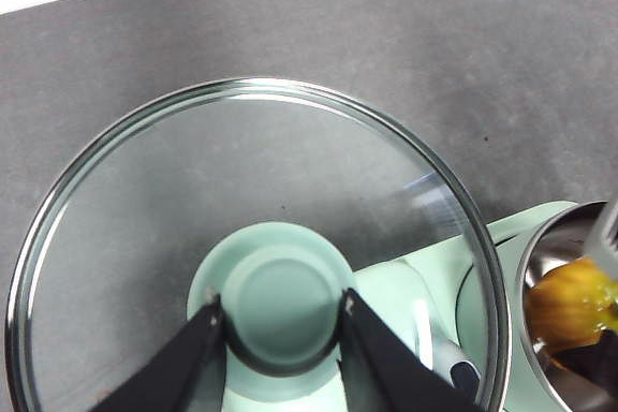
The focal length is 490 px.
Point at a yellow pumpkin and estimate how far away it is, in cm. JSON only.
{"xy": [571, 304], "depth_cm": 33.0}
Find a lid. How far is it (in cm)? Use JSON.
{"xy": [216, 159], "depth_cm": 46.2}
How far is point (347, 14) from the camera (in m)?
0.539
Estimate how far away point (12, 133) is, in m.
0.458
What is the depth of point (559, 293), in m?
0.338
